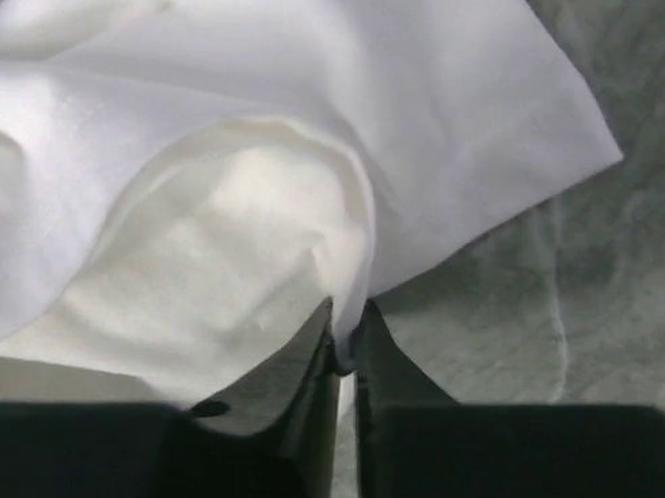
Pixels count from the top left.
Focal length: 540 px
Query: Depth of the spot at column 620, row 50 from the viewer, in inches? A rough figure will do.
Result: 4 inches
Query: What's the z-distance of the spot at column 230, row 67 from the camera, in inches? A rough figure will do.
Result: 5 inches
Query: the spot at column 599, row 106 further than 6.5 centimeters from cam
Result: yes
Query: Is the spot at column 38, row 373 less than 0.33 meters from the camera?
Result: yes
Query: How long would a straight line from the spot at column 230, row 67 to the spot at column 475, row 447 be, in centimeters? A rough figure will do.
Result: 11 centimeters
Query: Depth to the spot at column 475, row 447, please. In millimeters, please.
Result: 32 millimeters
